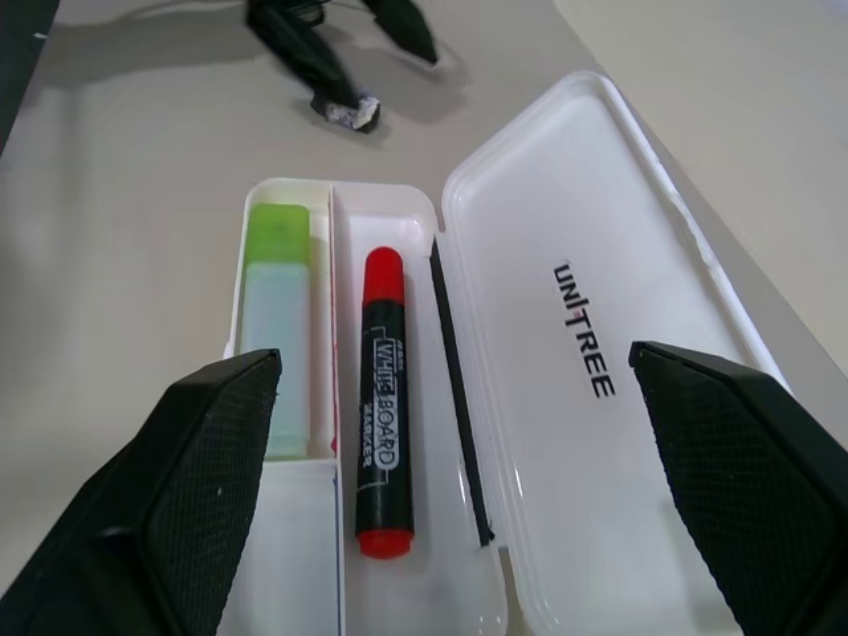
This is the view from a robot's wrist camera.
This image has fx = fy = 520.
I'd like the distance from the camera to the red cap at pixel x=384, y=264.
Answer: It's 224mm away.
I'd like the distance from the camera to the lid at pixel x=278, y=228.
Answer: It's 223mm away.
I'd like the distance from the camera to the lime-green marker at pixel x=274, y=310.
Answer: It's 203mm away.
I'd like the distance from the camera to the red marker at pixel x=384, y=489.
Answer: It's 166mm away.
